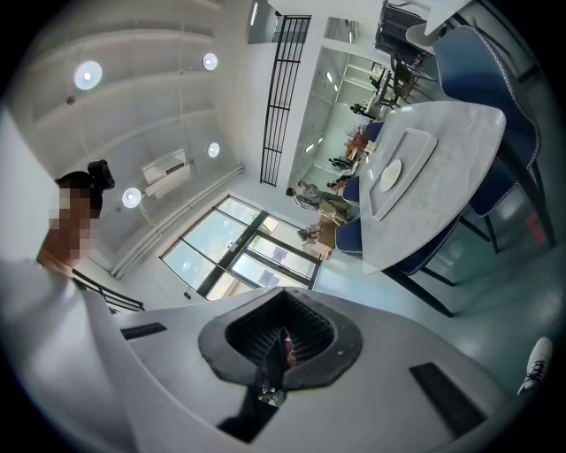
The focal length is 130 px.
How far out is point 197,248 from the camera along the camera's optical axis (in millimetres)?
3603

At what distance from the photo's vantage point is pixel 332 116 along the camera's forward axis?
16.123 ft

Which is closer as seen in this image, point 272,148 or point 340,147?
point 272,148

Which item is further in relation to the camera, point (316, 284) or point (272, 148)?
point (272, 148)

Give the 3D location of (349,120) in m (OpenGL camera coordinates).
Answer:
(2.880, 4.462, -4.755)

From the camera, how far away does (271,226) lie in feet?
15.277

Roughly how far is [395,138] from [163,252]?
519.9cm

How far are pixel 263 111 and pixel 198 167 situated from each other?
10.073 ft

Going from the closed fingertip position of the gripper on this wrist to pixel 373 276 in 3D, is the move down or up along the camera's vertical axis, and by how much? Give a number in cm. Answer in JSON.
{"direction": "down", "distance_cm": 119.4}

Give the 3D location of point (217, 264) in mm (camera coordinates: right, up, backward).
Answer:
(-1869, -1194, -3440)

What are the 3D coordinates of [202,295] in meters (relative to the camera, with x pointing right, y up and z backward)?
(-2.096, -1.869, -2.838)

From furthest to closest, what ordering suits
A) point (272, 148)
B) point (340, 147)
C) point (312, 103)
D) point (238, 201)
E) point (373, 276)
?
point (340, 147) > point (238, 201) > point (272, 148) > point (312, 103) > point (373, 276)

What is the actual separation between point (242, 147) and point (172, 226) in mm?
3768

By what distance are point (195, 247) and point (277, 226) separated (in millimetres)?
2738

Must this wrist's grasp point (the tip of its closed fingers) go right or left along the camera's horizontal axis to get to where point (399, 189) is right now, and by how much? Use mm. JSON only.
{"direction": "right", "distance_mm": 402}

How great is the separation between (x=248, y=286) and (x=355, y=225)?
3347 mm

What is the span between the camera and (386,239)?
0.393 metres

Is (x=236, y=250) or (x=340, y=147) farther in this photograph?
(x=340, y=147)

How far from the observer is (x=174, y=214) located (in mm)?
3419

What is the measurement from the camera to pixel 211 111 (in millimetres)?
3606

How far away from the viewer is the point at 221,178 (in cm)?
469.2

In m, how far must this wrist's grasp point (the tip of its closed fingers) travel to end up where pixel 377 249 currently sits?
0.469

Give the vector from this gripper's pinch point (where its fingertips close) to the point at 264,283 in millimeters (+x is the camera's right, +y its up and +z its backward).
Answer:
(-531, -1637, -3327)

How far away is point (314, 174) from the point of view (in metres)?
6.212

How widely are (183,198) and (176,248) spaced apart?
67.23 inches

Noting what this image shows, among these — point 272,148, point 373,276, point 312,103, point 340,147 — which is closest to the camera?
point 373,276

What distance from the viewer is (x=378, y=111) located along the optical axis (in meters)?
3.160
